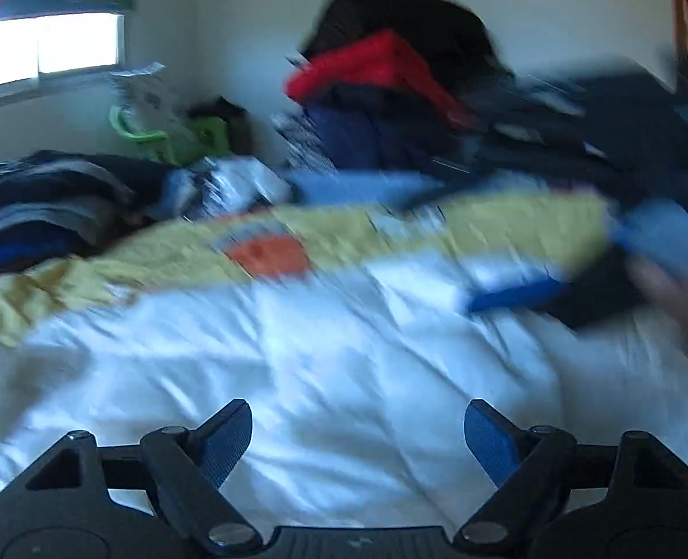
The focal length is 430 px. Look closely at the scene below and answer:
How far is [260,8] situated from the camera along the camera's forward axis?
6.732ft

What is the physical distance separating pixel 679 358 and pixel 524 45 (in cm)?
190.9

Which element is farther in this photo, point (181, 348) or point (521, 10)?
point (521, 10)

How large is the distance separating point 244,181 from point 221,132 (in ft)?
5.36

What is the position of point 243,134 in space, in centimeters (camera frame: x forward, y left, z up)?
(230.9, 56.7, 81.6)

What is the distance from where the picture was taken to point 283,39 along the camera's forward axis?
2.08 meters

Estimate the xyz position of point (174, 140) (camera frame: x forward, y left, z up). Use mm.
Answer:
(1805, 767, 635)

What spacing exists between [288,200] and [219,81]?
6.796ft

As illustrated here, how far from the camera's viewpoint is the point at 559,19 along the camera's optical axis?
1.53 meters

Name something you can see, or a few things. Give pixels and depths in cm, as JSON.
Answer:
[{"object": "white duvet", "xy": [307, 358], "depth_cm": 24.5}, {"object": "yellow flowered sheet", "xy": [422, 225], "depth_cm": 51.6}]

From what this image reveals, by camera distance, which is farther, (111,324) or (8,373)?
(111,324)

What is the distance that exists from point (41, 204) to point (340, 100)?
1137 millimetres

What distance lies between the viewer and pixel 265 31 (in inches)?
82.71

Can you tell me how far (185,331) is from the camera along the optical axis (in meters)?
0.26

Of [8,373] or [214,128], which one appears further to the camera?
[214,128]

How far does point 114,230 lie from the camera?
534mm

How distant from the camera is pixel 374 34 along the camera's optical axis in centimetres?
131.3

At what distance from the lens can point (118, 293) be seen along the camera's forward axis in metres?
0.38
